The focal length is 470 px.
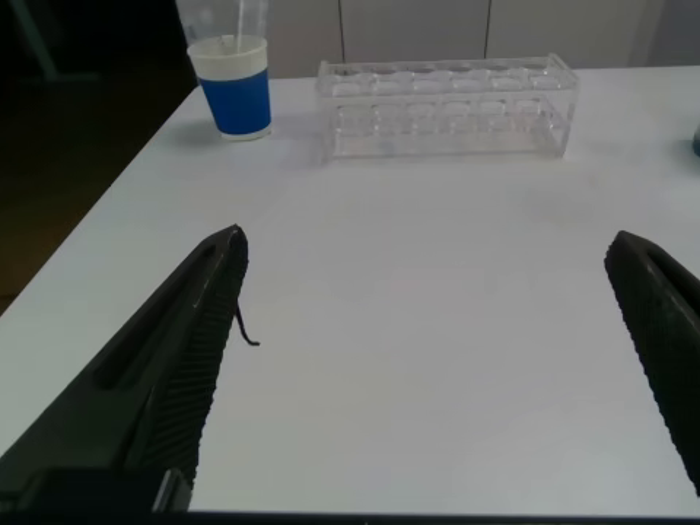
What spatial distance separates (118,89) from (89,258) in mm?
2874

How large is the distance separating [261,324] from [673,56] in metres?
1.36

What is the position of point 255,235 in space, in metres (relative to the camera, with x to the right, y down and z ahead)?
(-0.074, -0.021, 0.382)

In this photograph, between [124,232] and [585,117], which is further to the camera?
[585,117]

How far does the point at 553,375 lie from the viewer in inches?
10.21

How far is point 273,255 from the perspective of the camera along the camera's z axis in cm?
36.1

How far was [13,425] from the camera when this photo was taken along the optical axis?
26.8 cm

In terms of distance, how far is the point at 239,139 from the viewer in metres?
0.51

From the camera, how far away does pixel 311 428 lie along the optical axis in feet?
0.82

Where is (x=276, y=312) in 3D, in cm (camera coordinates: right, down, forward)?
(-4.8, 3.3, 31.5)

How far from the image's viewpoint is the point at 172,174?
0.47 meters

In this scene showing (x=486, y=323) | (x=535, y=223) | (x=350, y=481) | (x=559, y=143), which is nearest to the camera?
(x=350, y=481)

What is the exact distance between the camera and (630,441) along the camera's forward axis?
0.744 ft

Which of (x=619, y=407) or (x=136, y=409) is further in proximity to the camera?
(x=619, y=407)

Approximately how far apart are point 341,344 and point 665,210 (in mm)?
292

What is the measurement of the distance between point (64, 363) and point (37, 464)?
27.2 centimetres

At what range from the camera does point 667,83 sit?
0.56 meters

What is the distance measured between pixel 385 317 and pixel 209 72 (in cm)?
31.5

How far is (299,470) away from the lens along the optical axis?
23.3cm

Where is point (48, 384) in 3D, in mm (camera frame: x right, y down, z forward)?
(-176, 72, 288)

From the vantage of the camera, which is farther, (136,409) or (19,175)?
(19,175)

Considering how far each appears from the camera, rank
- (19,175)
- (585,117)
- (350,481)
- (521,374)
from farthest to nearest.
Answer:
(19,175)
(585,117)
(521,374)
(350,481)

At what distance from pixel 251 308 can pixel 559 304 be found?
20.4 centimetres
